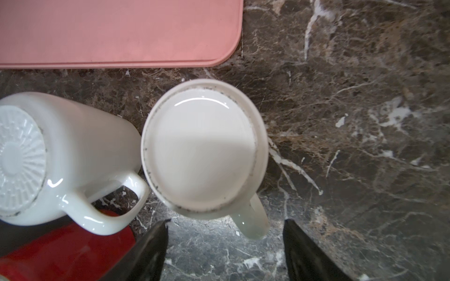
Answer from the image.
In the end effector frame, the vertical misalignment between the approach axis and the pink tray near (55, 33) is 11.1 cm up.
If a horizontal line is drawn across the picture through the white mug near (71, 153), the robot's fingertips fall below it.
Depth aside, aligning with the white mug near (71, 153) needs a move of 10.4 cm to the left and 3.1 cm up.
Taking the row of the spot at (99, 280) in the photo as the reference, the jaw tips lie above it.
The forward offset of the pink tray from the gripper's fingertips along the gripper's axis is 18.6 cm.
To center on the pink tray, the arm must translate left.
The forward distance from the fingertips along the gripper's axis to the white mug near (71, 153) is 3.1 cm.
